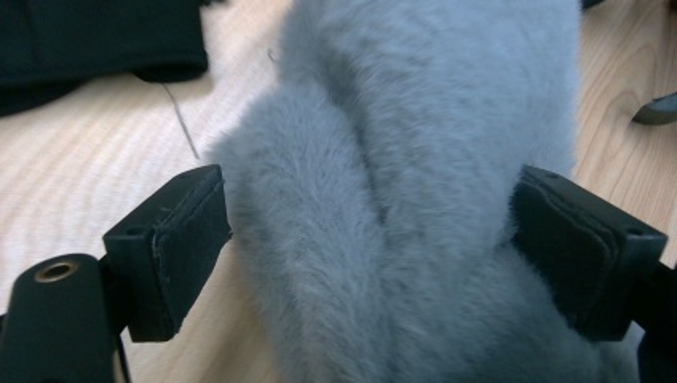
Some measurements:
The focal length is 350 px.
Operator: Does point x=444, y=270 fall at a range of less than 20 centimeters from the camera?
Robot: yep
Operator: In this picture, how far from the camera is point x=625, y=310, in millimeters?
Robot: Roughly 67 millimeters from the viewpoint.
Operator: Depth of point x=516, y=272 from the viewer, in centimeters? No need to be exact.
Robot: Point x=516, y=272 sits about 8 centimeters away.
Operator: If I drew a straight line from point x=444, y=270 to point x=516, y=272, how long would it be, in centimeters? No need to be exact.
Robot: Estimated: 2 centimeters.
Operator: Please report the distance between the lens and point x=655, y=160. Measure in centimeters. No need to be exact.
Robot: Its depth is about 16 centimeters.
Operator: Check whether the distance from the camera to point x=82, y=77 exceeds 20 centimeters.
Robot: nope
